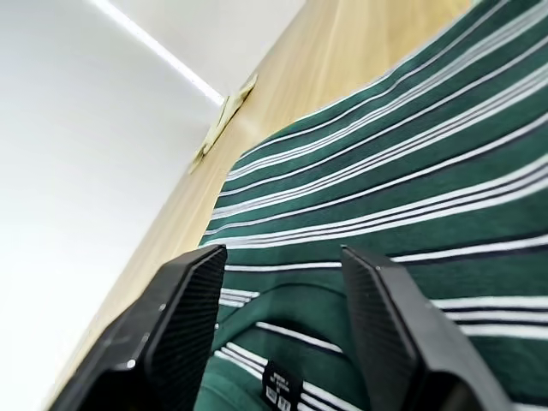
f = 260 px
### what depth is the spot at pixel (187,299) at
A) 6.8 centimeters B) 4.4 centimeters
A

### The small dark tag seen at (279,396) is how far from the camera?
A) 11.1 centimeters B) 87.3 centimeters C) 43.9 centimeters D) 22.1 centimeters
A

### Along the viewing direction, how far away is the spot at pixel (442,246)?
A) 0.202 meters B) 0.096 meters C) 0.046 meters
B

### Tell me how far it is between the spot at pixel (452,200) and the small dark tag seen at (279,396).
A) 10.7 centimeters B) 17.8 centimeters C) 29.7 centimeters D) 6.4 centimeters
A

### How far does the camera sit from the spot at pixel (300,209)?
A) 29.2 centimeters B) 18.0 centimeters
B

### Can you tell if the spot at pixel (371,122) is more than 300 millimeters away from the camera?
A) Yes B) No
B

